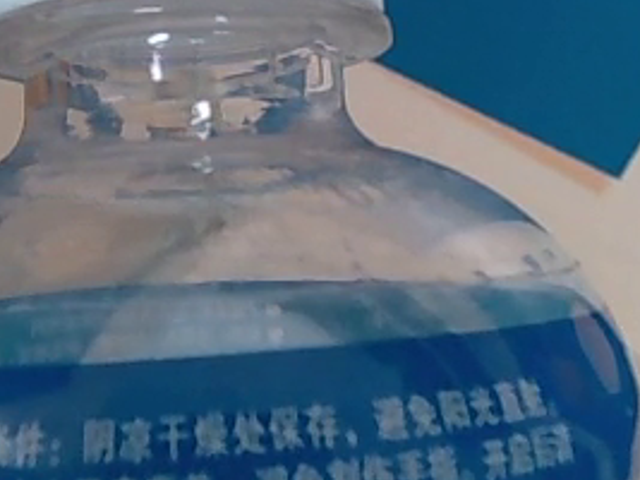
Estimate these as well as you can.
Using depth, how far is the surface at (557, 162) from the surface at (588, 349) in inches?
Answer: 22.1 inches.
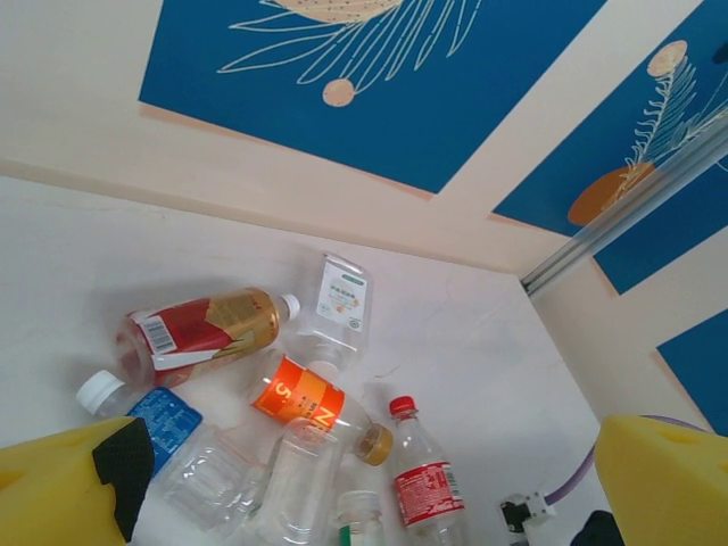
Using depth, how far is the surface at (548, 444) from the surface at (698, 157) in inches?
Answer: 21.4 inches.
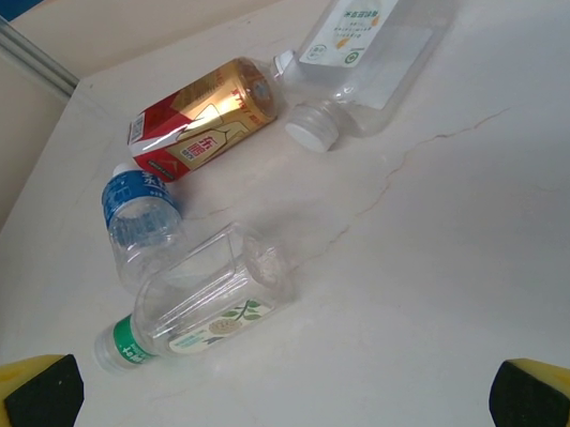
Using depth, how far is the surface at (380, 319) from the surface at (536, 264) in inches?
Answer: 3.6 inches.
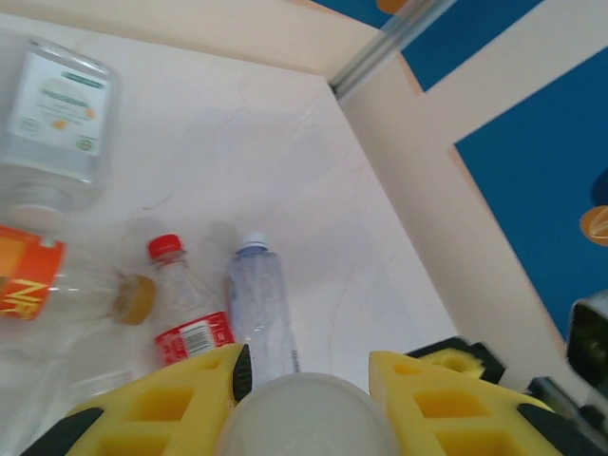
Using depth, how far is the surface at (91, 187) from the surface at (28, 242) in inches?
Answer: 2.8 inches.
